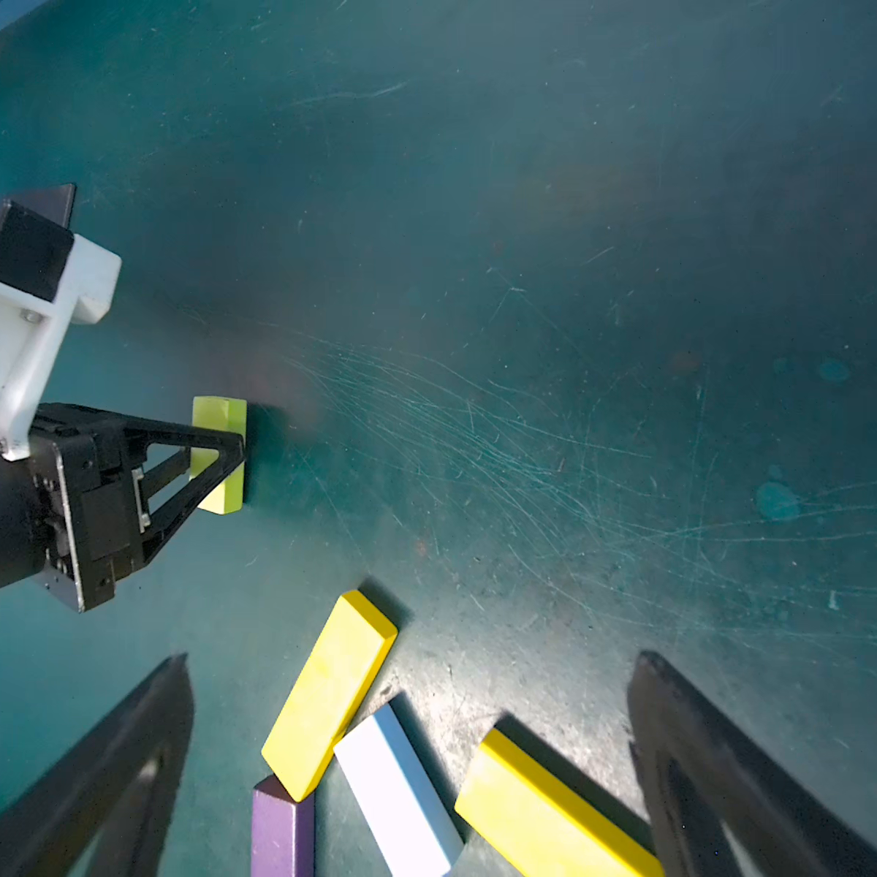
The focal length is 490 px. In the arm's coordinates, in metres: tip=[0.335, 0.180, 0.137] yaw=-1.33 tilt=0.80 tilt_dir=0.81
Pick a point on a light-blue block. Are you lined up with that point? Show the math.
Light-blue block: at (406, 814)
Spot straight below the gripper: (547, 605)
Error right in the image ≈ -0.062 m
Error up in the image ≈ -0.085 m
Image right, in the arm's axes = (cos(yaw), sin(yaw)) = (cos(-1.33), sin(-1.33)) = (0.238, -0.971)
Image up, in the arm's axes = (-sin(yaw), cos(yaw)) = (0.971, 0.238)
Move = error right × image right + error up × image up = -0.062 × (0.238, -0.971) + (-0.085) × (0.971, 0.238) = (-0.097, 0.040) m
Goal = tip + move = (0.335, 0.180) + (-0.097, 0.040) = (0.238, 0.220) m
Distance to move = √((-0.097)² + 0.040²) = 0.105 m
Lined up (within 0.02 m)? 0.105 ≥ 0.02, so no
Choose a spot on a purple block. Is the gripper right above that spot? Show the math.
Purple block: at (284, 820)
Spot straight below the gripper: (547, 605)
Error right in the image ≈ -0.129 m
Error up in the image ≈ -0.103 m
Image right, in the arm's axes = (cos(yaw), sin(yaw)) = (cos(-1.33), sin(-1.33)) = (0.238, -0.971)
Image up, in the arm's axes = (-sin(yaw), cos(yaw)) = (0.971, 0.238)
Move = error right × image right + error up × image up = -0.129 × (0.238, -0.971) + (-0.103) × (0.971, 0.238) = (-0.131, 0.101) m
Goal = tip + move = (0.335, 0.180) + (-0.131, 0.101) = (0.204, 0.281) m
Distance to move = √((-0.131)² + 0.101²) = 0.165 m
Lined up (within 0.02 m)? 0.165 ≥ 0.02, so no
